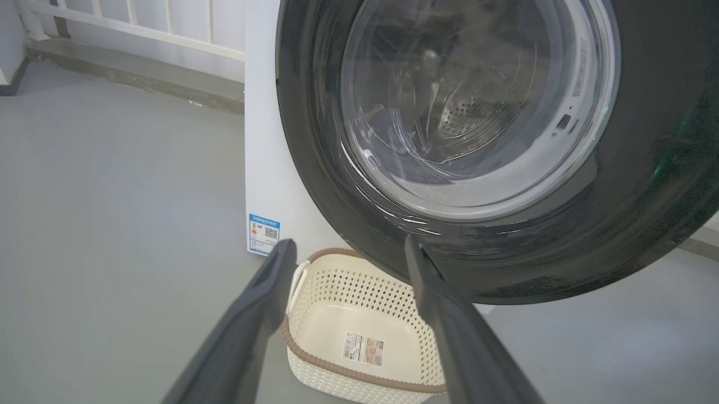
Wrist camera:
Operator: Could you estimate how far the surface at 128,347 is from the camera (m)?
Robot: 0.411 metres
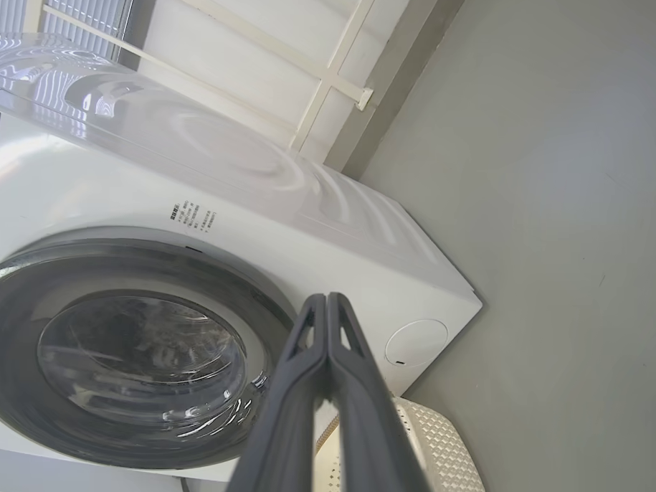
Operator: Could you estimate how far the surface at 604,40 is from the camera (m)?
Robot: 0.514 metres
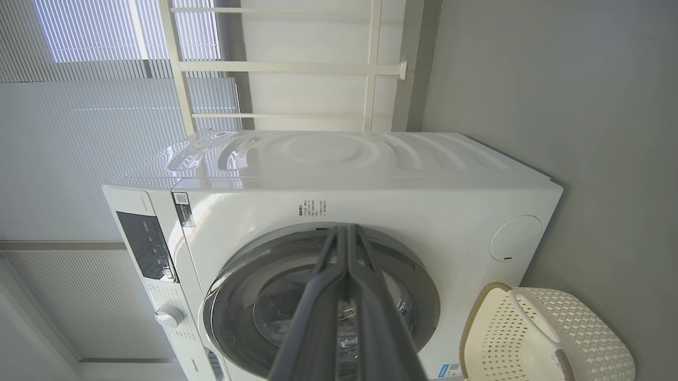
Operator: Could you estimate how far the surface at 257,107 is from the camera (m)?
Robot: 1.149 metres
